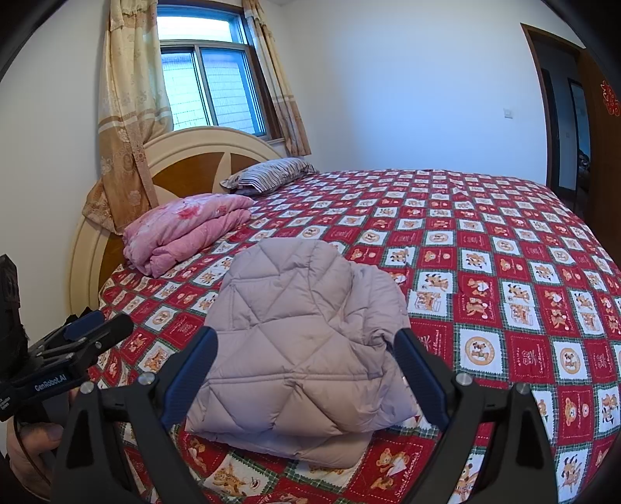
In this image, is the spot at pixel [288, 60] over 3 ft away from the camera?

Yes.

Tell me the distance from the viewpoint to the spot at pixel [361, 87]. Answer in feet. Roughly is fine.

About 6 ft.

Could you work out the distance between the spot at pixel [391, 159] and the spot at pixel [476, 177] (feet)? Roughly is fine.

About 4 ft.

